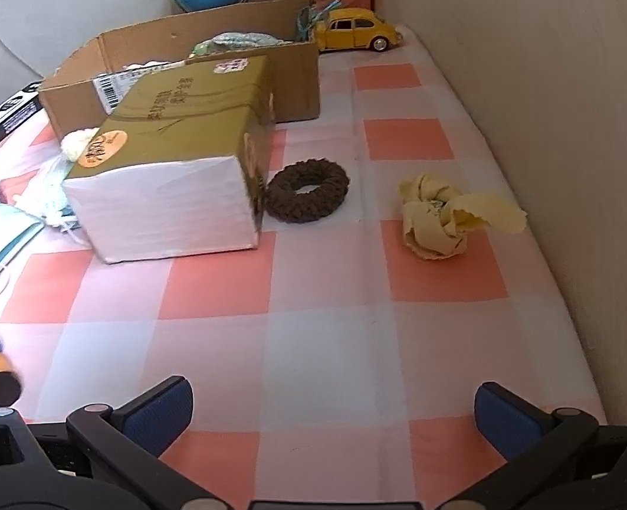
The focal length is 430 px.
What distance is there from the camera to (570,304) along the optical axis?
182 millimetres

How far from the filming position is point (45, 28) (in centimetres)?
110.2

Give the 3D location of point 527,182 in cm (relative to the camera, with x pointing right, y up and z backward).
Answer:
(12.1, 4.3, -22.6)

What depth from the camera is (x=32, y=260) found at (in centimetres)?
24.2

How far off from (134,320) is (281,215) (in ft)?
0.31

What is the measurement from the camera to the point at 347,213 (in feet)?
0.78

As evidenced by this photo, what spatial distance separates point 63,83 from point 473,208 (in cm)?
34.3

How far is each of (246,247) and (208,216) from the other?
0.03m

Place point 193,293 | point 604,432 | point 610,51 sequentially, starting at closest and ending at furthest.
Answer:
1. point 604,432
2. point 610,51
3. point 193,293

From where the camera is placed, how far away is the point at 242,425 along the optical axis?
15.6cm

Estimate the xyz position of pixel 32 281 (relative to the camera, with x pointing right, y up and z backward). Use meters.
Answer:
(-0.171, -0.013, -0.228)

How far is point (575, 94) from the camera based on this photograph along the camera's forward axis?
0.545 feet

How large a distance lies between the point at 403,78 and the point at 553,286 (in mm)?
245

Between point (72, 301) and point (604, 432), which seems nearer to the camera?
point (604, 432)

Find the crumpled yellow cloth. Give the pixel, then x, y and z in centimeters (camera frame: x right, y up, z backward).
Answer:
(445, 222), at (6.0, 1.5, -19.5)

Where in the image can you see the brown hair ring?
(308, 190)

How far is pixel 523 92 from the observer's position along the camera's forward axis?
22.0 cm

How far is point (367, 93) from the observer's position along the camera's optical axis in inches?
13.50

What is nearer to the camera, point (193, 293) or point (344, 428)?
point (344, 428)
